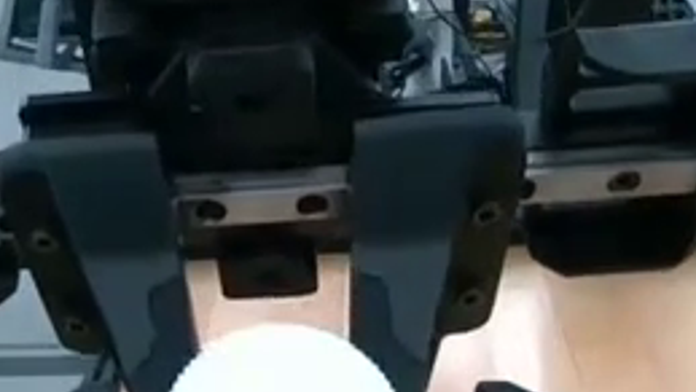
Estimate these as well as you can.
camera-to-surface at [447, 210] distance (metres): 0.167
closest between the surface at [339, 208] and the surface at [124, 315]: surface at [124, 315]
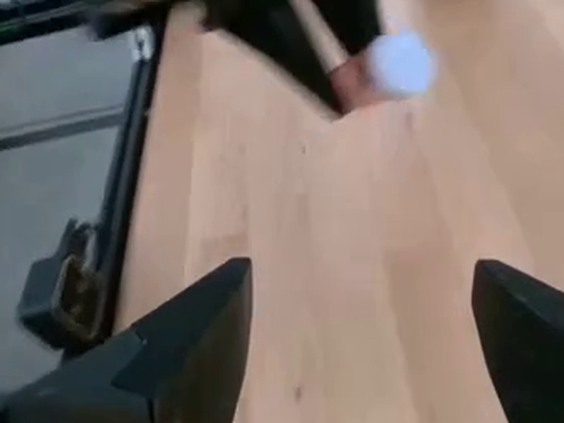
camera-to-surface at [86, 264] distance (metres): 0.412
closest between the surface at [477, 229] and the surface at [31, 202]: surface at [477, 229]
